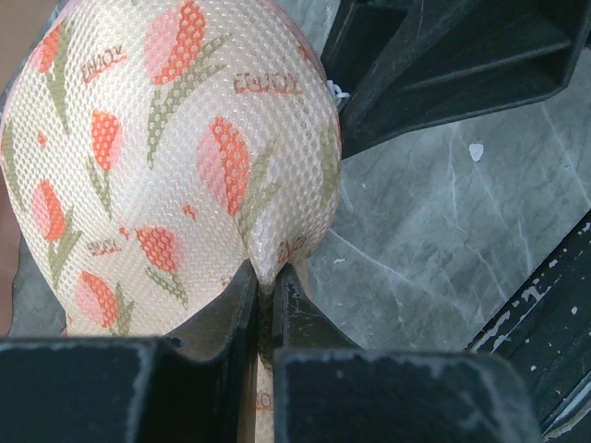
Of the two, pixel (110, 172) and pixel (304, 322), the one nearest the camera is pixel (304, 322).
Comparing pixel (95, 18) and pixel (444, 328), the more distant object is pixel (444, 328).
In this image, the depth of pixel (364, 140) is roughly fourteen centimetres.
